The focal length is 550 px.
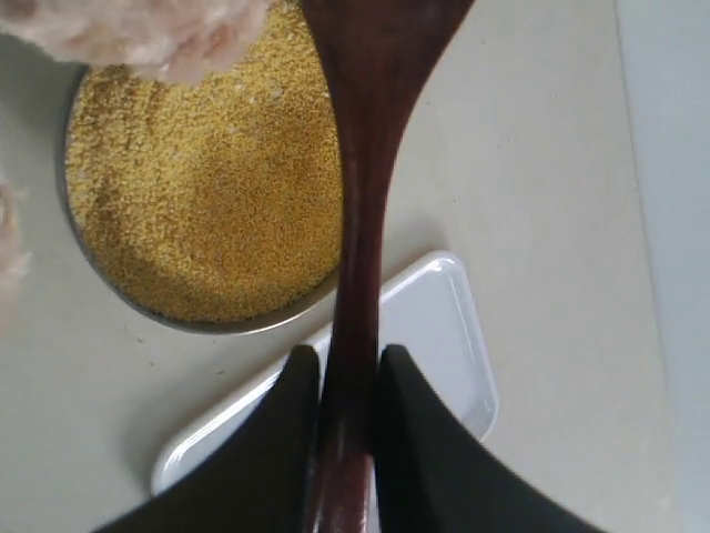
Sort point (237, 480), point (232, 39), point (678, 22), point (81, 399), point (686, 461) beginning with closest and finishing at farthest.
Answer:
point (237, 480)
point (232, 39)
point (81, 399)
point (678, 22)
point (686, 461)

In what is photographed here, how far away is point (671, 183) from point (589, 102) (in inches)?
5.00

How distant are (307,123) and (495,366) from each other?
12.79 inches

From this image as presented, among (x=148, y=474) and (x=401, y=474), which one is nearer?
(x=401, y=474)

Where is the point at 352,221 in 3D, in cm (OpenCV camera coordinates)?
(0.0, -0.4, 10.3)

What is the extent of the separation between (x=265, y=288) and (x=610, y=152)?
1.346 feet

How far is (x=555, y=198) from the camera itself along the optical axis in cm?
49.5

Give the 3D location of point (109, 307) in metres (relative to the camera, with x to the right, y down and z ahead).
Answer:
(-0.126, 0.032, 0.282)

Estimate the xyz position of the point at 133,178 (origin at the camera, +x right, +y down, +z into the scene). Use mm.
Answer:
(-87, -26, 217)

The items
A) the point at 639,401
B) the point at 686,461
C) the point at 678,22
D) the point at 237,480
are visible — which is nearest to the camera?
the point at 237,480

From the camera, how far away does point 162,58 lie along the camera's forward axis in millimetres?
155

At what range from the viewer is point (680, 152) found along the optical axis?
510 mm

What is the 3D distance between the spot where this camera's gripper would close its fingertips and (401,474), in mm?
38

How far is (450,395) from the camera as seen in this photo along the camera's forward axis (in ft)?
1.530

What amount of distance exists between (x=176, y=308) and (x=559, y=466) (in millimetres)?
521

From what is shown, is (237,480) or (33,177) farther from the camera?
(33,177)

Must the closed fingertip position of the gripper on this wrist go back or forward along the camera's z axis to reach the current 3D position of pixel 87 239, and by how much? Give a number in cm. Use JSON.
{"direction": "forward", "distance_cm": 9.3}

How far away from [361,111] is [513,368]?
0.459 m

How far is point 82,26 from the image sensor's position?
13.1 centimetres

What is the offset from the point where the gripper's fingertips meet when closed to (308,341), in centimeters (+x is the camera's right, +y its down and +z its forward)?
(-2.9, 3.2, 23.9)

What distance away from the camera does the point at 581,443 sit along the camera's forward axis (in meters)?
0.627

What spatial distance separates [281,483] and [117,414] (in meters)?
0.266

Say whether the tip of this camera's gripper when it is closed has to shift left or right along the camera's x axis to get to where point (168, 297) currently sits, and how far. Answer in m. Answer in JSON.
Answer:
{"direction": "left", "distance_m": 0.081}

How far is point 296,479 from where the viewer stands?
0.232 feet

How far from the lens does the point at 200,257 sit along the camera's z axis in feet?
0.794

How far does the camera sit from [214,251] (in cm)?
24.9

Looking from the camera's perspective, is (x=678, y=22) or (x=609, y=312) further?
(x=609, y=312)
